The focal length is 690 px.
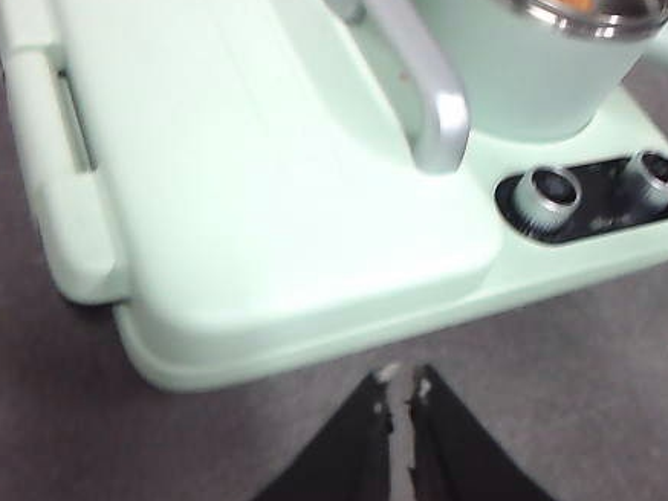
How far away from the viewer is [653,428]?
0.38 metres

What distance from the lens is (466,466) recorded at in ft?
0.28

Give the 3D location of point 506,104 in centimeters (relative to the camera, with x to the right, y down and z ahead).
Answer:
(9.6, -8.2, 37.9)

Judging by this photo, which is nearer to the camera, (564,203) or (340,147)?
(340,147)

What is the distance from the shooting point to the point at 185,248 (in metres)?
0.28

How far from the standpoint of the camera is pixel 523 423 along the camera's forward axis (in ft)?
1.20

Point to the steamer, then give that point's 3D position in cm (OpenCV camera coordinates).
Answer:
(515, 63), at (9.6, -9.9, 35.6)

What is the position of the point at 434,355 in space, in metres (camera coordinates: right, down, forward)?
(0.055, 0.057, 0.377)

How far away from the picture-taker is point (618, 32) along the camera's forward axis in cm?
34.0

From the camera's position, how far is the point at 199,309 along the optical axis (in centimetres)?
26.8

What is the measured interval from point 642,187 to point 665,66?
8.8 centimetres

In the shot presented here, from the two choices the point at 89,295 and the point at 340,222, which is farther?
the point at 340,222

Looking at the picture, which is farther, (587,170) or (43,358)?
(587,170)

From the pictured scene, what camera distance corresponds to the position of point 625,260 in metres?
0.38

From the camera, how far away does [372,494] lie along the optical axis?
98mm

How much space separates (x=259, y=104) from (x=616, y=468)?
0.26 metres

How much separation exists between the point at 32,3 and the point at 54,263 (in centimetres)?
14.1

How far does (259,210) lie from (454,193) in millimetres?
95
